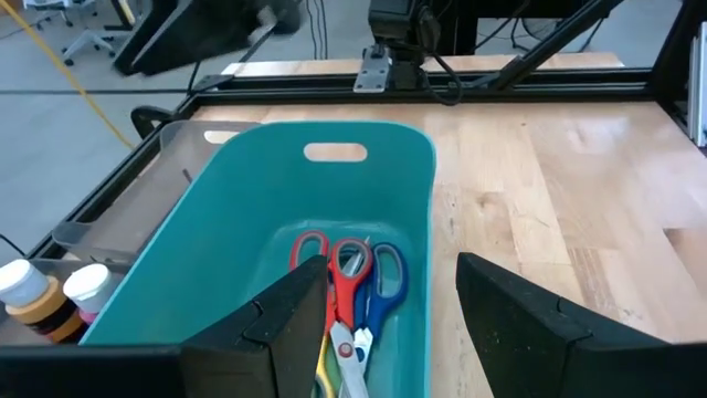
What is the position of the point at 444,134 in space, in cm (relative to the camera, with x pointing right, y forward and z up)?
(12.3, 49.8, 9.5)

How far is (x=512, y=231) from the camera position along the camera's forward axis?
1.190 ft

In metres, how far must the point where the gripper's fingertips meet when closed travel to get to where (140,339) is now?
0.203

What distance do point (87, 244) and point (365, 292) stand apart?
265 mm

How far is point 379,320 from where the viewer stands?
0.295 m

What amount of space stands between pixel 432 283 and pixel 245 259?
0.585 ft

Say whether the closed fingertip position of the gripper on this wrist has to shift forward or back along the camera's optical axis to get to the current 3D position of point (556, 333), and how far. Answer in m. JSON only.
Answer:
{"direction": "back", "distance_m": 0.049}

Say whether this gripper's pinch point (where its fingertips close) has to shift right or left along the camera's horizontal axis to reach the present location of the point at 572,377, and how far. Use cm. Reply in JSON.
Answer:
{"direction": "right", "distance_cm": 2.5}

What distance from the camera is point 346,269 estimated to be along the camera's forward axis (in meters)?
0.324

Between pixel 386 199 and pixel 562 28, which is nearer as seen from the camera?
pixel 386 199

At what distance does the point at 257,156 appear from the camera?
33.7 centimetres

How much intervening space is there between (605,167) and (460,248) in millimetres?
218

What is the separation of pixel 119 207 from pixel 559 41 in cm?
58.1

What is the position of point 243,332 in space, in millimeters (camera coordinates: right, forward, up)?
(-19, 61, -22)

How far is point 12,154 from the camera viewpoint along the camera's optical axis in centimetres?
227.3

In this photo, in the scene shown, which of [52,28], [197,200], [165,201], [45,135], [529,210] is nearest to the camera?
[197,200]

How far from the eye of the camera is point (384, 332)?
297 mm

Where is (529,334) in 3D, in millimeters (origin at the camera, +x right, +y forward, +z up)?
(33, 68, -25)

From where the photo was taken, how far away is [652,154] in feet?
1.398

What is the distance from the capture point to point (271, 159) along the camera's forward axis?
13.52 inches

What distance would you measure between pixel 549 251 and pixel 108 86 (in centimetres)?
357.5

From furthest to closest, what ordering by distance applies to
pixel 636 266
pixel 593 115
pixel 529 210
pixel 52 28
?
pixel 52 28 → pixel 593 115 → pixel 529 210 → pixel 636 266

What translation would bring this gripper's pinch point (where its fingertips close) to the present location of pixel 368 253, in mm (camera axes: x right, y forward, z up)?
(1, 221, -28)

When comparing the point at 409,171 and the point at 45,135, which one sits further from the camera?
the point at 45,135

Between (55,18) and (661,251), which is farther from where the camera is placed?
(55,18)

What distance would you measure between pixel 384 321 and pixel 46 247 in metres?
0.382

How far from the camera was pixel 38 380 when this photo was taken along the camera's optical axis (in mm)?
36
